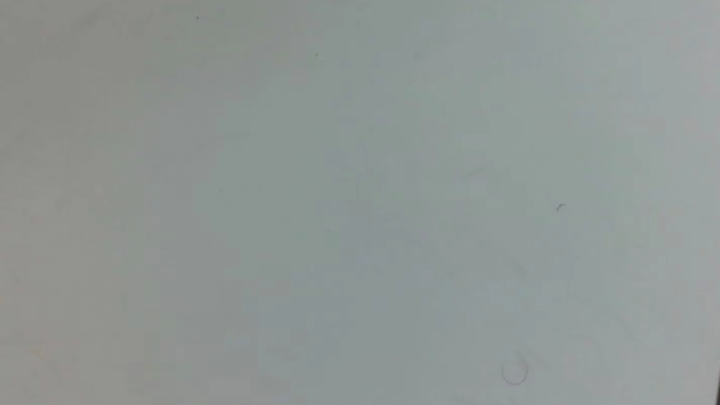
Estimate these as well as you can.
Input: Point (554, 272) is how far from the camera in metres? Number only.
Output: 0.354
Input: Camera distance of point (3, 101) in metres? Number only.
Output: 0.362
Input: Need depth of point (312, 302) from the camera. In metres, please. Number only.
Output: 0.353
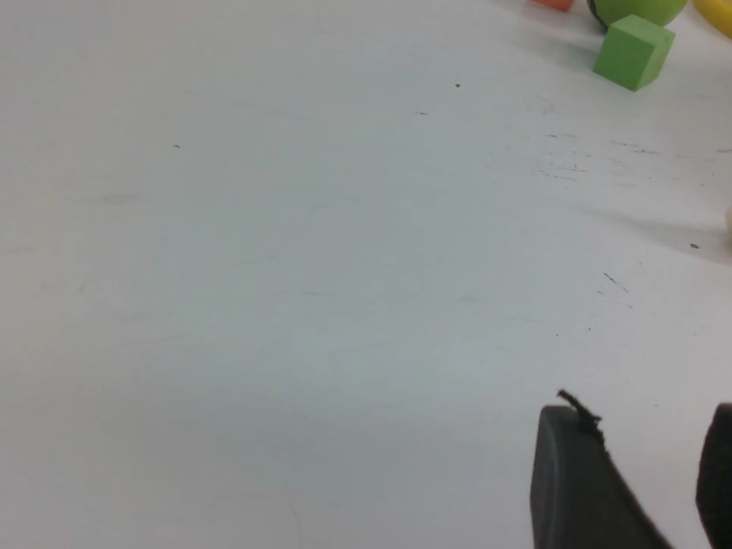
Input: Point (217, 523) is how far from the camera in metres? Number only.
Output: 0.213
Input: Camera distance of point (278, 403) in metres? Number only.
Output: 0.248
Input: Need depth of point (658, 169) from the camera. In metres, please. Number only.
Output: 0.405
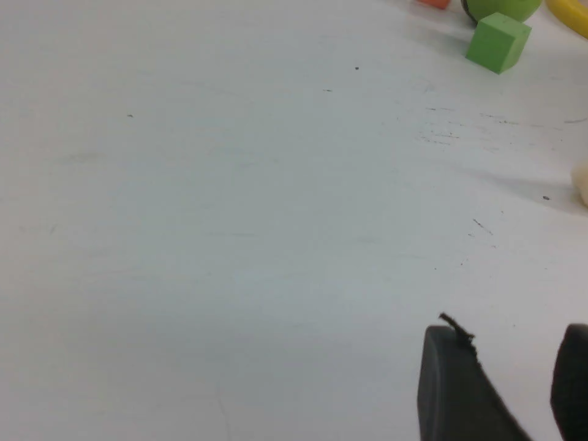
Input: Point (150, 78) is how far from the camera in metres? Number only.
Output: 0.389
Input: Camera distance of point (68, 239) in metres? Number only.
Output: 0.271
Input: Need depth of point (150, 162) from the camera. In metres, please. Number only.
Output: 0.323
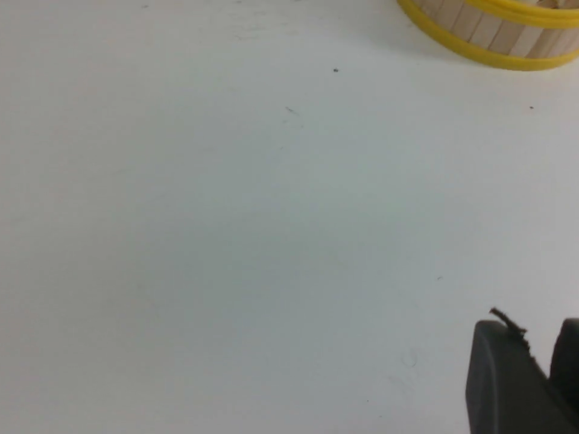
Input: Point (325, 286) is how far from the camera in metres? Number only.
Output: 0.375
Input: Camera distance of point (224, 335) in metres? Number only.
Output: 0.352
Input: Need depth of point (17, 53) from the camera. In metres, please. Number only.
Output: 0.444
